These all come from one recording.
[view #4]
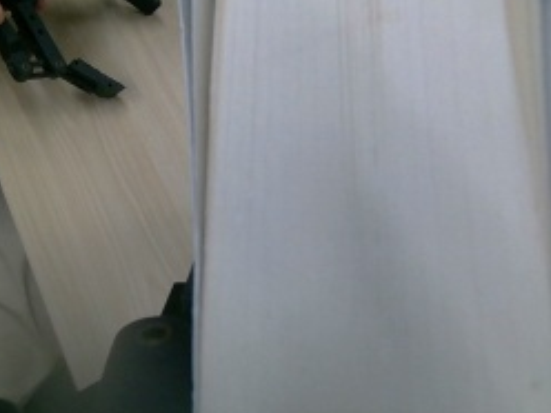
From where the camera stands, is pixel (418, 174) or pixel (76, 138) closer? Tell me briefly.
Pixel (418, 174), by the look of it.
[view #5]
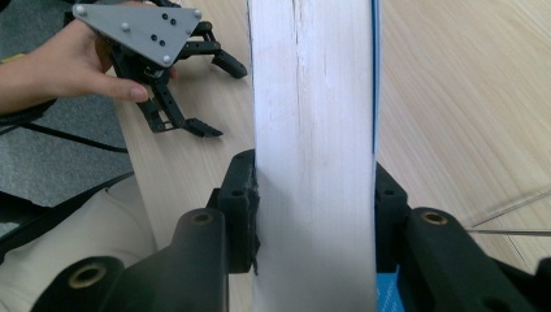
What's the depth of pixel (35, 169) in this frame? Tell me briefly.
Approximately 44.0 in.
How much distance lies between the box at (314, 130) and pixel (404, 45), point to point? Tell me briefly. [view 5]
Roughly 13.1 in.
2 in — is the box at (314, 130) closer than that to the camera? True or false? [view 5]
False.
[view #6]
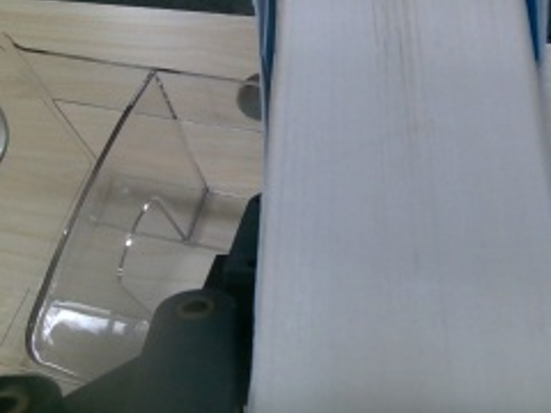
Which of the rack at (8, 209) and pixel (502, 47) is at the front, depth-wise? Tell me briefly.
That's pixel (502, 47).
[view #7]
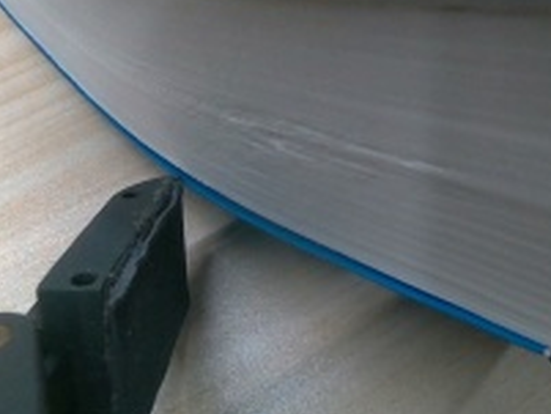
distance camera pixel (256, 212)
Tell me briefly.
Its depth is about 3.5 in.
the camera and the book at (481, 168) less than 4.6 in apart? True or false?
True.
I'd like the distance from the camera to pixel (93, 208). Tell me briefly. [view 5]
Pixel (93, 208) sits about 16.0 in away.
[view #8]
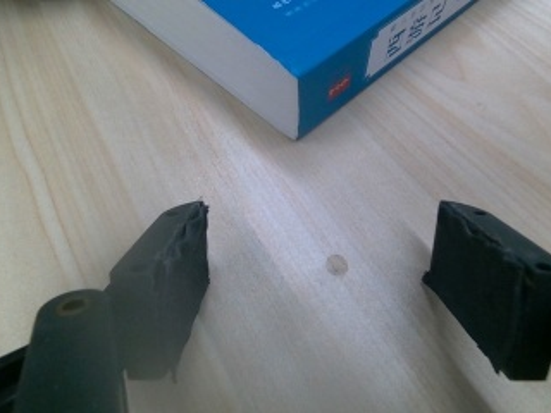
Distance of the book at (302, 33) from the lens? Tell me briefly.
Estimated at 4.5 in.
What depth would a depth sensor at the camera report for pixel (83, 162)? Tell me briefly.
5.3 in from the camera.
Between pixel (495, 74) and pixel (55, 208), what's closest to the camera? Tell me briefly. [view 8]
Pixel (55, 208) is in front.
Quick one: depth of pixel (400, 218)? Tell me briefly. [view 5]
3.1 in, roughly.
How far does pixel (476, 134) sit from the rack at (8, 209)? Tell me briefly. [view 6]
Best guess: 14.4 in.
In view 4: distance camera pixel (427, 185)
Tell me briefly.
Somewhere near 2.6 in.
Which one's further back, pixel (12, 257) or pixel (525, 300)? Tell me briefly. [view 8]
Pixel (12, 257) is further away.
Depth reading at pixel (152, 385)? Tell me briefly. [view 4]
Estimated at 2.7 in.
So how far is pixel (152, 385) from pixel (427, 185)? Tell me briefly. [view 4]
Roughly 1.9 in.
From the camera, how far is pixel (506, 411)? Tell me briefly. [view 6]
That's 2.3 in.
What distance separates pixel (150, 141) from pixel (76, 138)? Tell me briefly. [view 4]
About 2.2 in.
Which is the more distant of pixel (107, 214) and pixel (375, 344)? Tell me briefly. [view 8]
My answer is pixel (107, 214).
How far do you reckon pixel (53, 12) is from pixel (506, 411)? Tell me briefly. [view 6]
Around 20.3 in, point to point.
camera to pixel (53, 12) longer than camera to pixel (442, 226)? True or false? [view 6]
True.
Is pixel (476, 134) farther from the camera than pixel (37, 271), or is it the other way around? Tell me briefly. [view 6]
Pixel (37, 271) is further.
